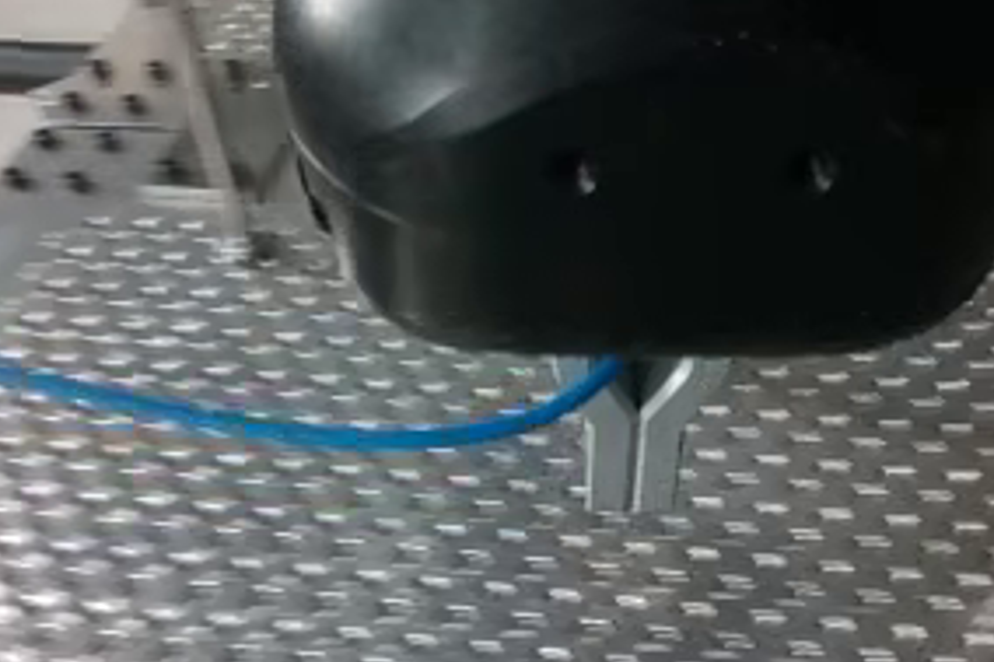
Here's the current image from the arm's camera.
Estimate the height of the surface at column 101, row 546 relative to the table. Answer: 0.0 cm.
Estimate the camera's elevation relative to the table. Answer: 27.2 cm.
